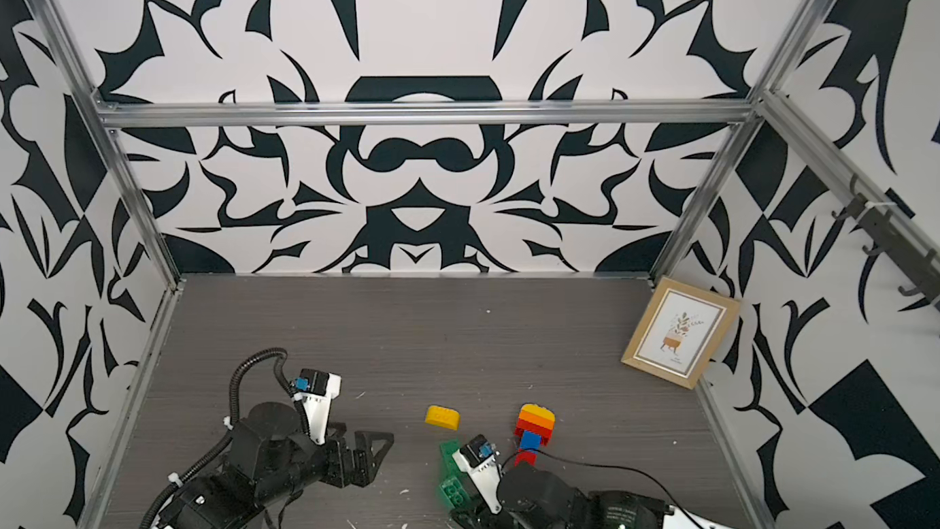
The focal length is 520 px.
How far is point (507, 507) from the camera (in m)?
0.56
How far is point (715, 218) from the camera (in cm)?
108.2
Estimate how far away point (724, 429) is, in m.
1.04
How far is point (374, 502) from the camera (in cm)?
89.5
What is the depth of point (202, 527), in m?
0.52
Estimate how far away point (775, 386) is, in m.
0.91
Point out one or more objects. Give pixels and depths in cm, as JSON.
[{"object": "wooden framed picture", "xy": [683, 326], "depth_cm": 100.9}]
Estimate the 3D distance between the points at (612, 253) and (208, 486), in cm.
104.8
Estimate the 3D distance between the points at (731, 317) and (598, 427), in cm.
32.3
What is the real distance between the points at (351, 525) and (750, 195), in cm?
94.7
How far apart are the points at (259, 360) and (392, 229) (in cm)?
71.2
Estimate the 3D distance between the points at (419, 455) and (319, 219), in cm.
55.9
